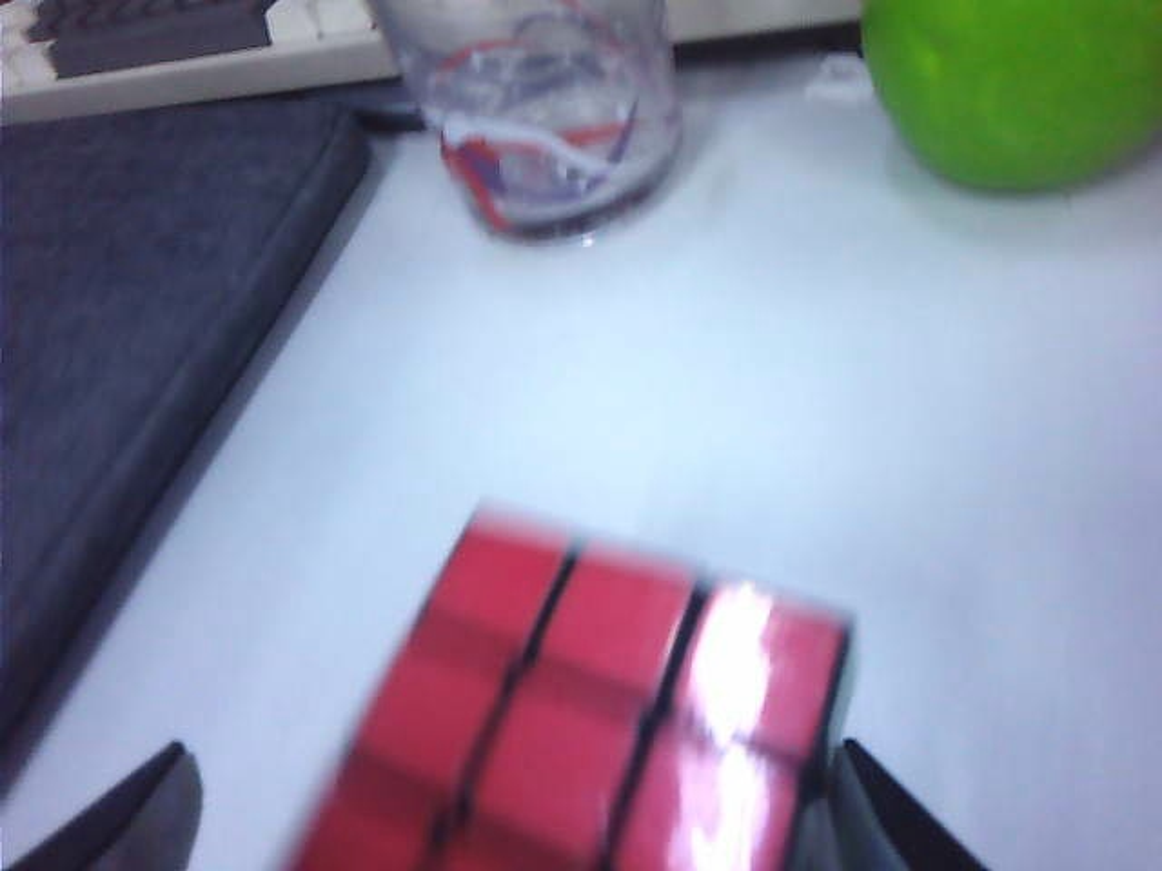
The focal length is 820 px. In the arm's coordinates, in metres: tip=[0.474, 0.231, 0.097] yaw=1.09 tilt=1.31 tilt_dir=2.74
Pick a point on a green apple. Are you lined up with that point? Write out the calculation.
Green apple: pixel (1019, 95)
Going straight down, the gripper lands at: (522, 763)
Offset right in the image ~ 0.098 m
Offset up in the image ~ 0.140 m
Image right, in the arm's axes = (cos(yaw), sin(yaw)) = (cos(1.09), sin(1.09)) = (0.462, 0.887)
Image up, in the arm's axes = (-sin(yaw), cos(yaw)) = (-0.887, 0.462)
Move = offset right * image right + offset up * image up = 0.098 * (0.462, 0.887) + 0.140 * (-0.887, 0.462) = (-0.079, 0.152) m
Target = tip + move = (0.474, 0.231) + (-0.079, 0.152) = (0.395, 0.383) m
Distance to move = sqrt((-0.079)**2 + 0.152**2) = 0.171 m
Lined up (within 0.02 m)? 0.171 >= 0.02, so no
